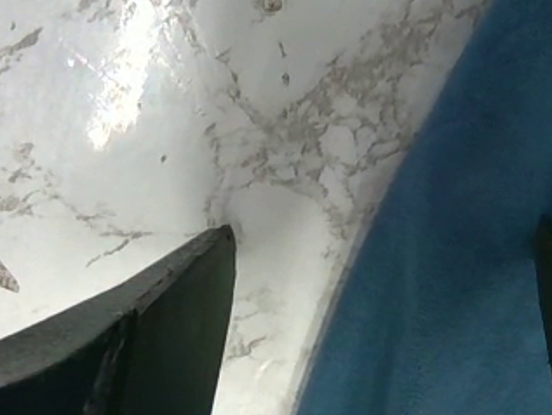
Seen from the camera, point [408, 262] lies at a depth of 153 millimetres.
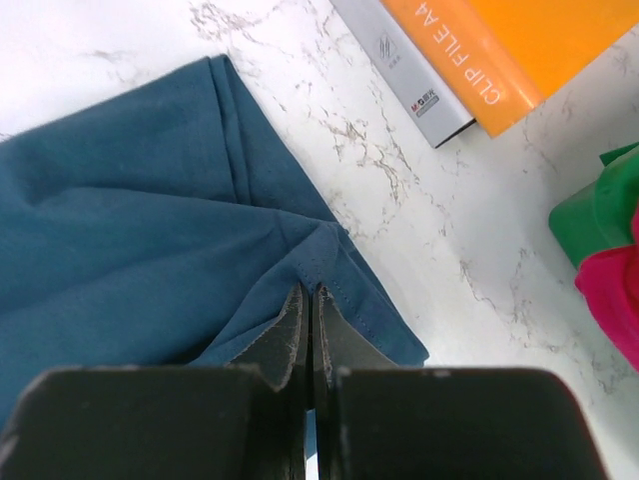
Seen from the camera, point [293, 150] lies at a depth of 188 millimetres.
